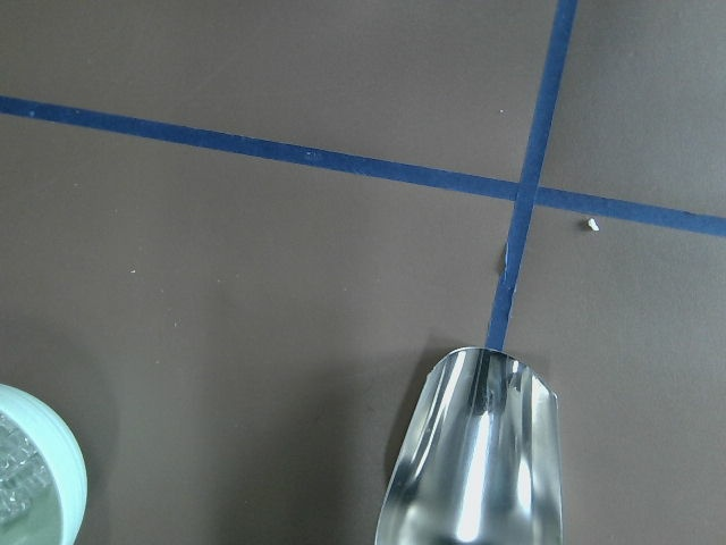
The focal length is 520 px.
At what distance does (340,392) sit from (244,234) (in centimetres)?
10.7

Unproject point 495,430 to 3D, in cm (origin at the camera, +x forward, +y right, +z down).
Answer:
(28.0, 7.0, 8.5)

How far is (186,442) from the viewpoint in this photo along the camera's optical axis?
31.7 cm

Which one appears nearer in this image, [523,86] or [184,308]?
[523,86]

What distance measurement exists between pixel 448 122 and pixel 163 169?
164 mm

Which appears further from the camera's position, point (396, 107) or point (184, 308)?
point (184, 308)

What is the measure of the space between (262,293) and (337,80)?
0.13 metres

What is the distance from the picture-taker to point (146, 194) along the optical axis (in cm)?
30.4

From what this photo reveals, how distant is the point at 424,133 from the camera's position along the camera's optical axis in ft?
0.95

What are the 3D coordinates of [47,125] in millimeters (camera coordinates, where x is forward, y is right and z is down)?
(305, -185, -85)

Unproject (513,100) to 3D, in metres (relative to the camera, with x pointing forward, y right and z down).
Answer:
(0.283, 0.080, -0.092)

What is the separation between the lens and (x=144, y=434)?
0.32 metres

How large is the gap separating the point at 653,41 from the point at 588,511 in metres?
0.26

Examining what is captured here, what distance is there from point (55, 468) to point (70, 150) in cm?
17.7

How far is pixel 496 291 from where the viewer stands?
0.29 metres

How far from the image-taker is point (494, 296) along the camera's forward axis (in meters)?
0.29

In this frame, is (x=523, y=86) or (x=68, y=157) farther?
(x=68, y=157)

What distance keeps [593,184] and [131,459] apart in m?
0.32

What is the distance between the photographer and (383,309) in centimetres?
30.0

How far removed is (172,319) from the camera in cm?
31.0

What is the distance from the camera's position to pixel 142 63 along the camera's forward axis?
297 mm
